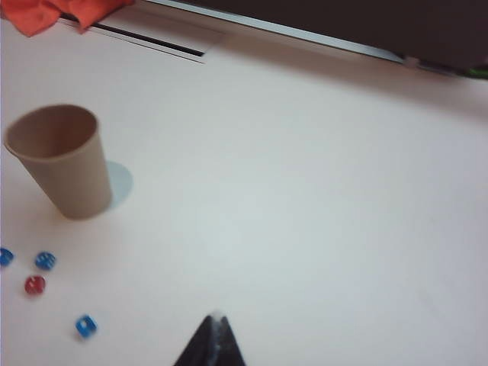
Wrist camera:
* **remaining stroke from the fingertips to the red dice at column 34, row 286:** 138 mm.
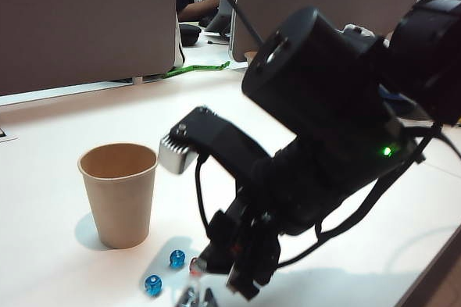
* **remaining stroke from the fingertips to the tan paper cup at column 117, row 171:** 270 mm.
